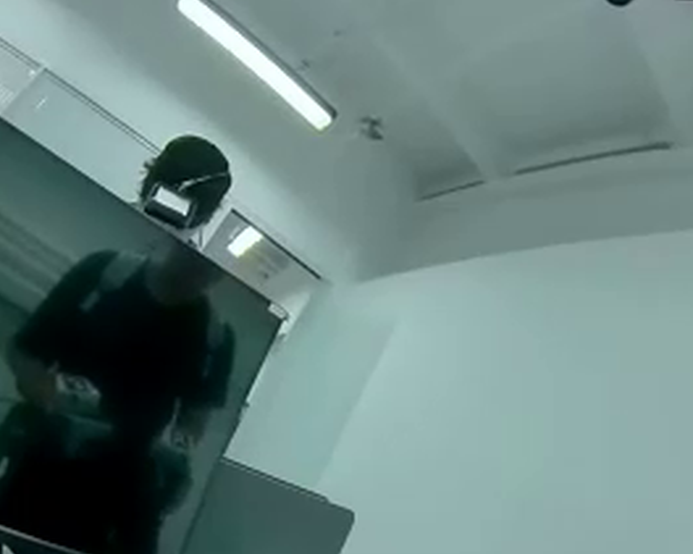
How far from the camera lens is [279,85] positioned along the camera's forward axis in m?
2.462

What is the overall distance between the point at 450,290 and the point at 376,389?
73.1 centimetres

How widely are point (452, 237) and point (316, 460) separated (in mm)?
1962

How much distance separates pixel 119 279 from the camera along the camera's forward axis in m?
0.413

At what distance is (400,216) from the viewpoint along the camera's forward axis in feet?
12.151

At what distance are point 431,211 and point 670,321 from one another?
2.618 meters

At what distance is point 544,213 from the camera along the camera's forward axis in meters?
2.480

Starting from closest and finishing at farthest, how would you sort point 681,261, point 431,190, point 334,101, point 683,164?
point 681,261, point 683,164, point 334,101, point 431,190

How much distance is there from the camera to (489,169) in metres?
2.947

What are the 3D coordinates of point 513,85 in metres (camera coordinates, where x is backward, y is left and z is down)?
(-2.502, -1.017, -1.307)

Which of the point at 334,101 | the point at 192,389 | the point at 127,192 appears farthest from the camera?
the point at 334,101

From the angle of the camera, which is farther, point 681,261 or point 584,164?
point 584,164

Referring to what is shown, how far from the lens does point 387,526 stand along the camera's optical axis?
1514 mm

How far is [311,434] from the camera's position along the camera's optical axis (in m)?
2.444

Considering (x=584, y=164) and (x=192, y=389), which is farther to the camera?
(x=584, y=164)

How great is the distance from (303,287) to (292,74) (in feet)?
5.059

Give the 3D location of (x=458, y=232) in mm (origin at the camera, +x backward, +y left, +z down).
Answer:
(-3094, -848, -370)

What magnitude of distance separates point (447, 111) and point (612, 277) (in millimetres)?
1743

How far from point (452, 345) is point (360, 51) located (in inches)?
88.63

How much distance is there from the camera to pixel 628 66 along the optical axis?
194.9 centimetres

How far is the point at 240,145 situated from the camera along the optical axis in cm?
307.9

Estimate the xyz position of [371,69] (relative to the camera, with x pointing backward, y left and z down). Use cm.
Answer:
(-301.8, -14.6, -155.6)
